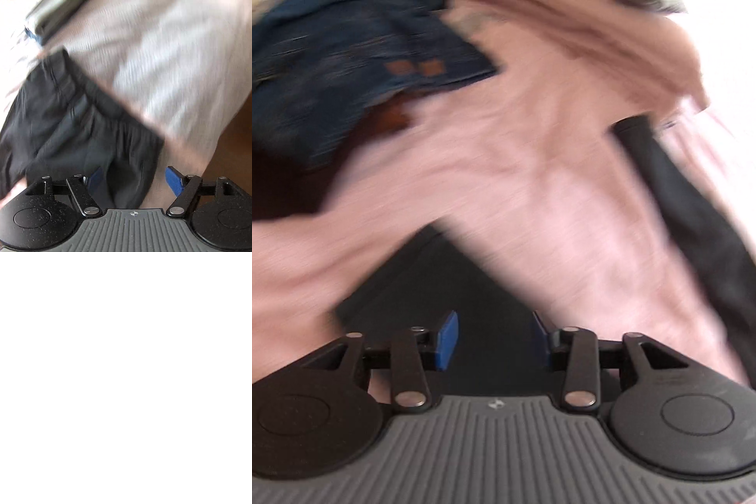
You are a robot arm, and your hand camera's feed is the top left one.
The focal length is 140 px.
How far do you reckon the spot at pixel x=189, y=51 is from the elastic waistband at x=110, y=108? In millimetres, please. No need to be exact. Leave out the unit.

177

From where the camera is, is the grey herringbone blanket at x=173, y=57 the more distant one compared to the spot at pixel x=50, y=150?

No.

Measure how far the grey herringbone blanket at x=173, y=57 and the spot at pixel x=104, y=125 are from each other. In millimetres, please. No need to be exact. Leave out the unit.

169

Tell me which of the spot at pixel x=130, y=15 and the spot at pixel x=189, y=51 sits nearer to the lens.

spot at pixel x=189, y=51

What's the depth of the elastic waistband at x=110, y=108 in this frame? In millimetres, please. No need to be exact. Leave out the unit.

255

